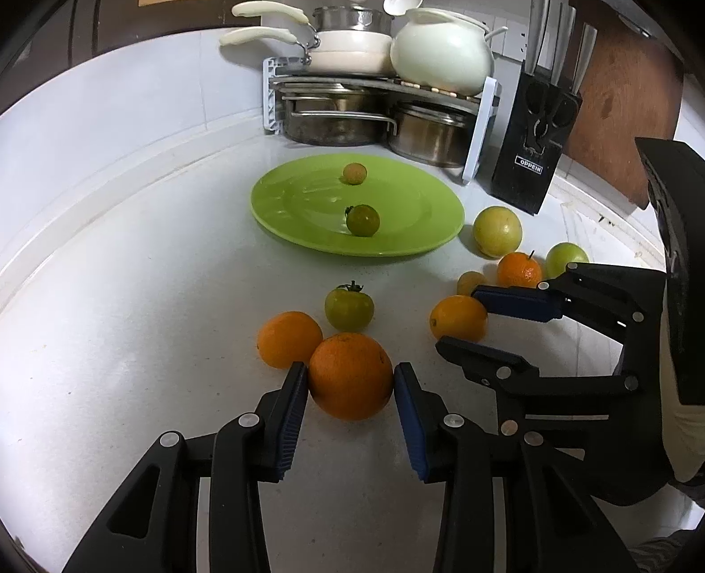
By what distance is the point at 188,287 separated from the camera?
0.188 metres

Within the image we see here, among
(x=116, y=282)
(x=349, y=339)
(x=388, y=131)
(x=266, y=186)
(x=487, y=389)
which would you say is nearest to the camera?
(x=349, y=339)

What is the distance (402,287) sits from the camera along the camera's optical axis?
205 mm

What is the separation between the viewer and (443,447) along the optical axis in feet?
0.220

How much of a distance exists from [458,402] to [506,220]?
0.165 m

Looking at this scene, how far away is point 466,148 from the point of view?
39.2cm

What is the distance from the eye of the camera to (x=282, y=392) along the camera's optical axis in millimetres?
90

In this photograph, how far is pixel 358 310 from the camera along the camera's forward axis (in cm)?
15.9

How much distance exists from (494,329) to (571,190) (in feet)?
1.493

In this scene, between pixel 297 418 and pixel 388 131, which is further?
pixel 388 131

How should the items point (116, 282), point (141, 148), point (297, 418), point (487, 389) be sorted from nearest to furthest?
point (297, 418) < point (487, 389) < point (116, 282) < point (141, 148)

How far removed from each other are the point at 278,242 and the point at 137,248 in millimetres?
158

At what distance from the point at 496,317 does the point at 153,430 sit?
0.807ft

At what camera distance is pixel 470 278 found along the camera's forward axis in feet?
0.610

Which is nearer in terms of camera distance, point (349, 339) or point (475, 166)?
point (349, 339)

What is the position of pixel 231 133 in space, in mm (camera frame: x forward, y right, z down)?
(417, -223, -287)

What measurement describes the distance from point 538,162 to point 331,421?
0.396 m

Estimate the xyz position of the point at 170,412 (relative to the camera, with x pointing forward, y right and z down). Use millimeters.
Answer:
(120, -105, 71)

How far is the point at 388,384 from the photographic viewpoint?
0.112 m

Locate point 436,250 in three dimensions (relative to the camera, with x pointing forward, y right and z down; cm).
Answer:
(24.1, 7.7, -3.3)

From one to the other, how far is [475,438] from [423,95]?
0.387 meters

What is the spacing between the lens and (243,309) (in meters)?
0.178

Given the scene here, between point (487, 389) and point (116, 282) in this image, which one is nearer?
point (487, 389)
